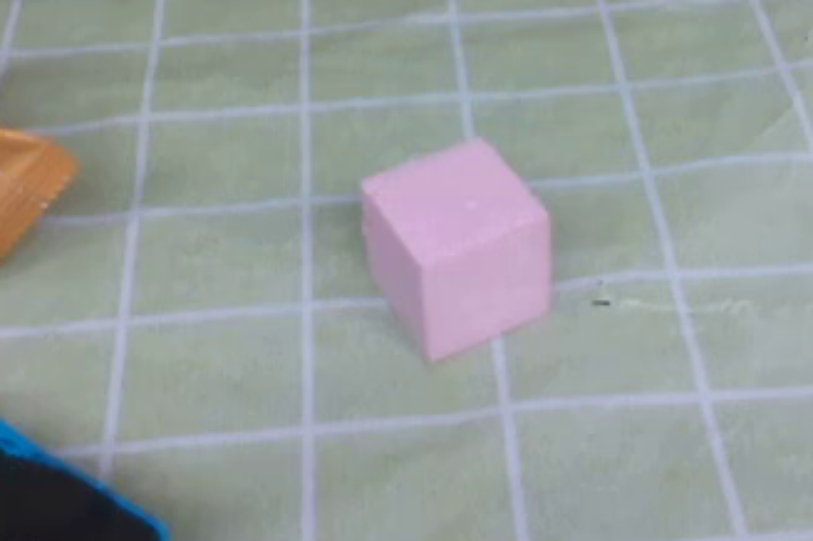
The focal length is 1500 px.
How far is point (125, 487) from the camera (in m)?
0.360
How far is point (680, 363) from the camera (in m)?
0.382
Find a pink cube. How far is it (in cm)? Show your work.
Position in the image: (459, 249)
Edges: (424, 157), (497, 336)
Size in the image = sqrt((497 - 424)**2 + (336 - 157)**2) = 193 px
Real size ~ 5.0 cm
Depth = focal length * real size / size in the image = 1500 * 5.0 / 193 = 38.9 cm
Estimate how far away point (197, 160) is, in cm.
44.7
